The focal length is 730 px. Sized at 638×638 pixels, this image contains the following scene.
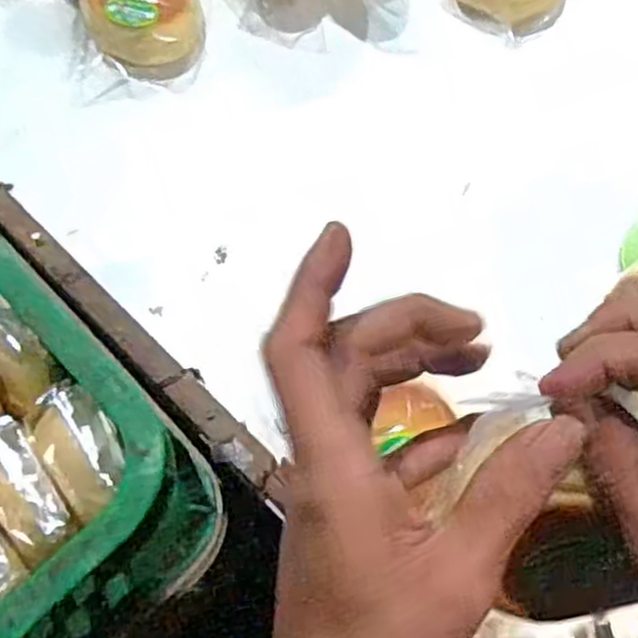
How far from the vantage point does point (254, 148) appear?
563 mm

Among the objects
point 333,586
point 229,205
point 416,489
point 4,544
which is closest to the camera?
point 333,586

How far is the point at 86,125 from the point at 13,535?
321 mm

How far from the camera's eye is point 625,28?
594 mm

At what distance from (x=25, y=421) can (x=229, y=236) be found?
0.618ft

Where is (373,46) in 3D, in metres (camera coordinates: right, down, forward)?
(0.046, -0.221, 0.590)

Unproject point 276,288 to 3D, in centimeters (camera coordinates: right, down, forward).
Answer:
(-2.8, -2.1, 50.8)

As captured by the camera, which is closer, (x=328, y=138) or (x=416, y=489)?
(x=416, y=489)

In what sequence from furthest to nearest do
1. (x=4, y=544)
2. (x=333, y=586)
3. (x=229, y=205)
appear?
(x=229, y=205)
(x=4, y=544)
(x=333, y=586)

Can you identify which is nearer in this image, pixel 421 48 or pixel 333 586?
pixel 333 586

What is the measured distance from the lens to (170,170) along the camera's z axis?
1.841ft

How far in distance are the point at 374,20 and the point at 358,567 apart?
19.88 inches

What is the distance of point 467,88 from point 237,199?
201mm

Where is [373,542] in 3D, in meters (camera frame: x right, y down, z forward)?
(0.015, 0.061, 0.200)

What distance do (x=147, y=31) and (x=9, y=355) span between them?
28.3cm

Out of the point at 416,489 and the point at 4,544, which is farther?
the point at 4,544

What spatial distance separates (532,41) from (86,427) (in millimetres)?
447

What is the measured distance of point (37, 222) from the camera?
533 millimetres

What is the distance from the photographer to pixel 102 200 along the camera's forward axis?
0.548m

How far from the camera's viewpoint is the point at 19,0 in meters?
0.627

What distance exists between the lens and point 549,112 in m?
0.559

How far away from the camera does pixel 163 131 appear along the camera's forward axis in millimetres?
575

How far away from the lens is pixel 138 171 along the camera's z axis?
0.562m
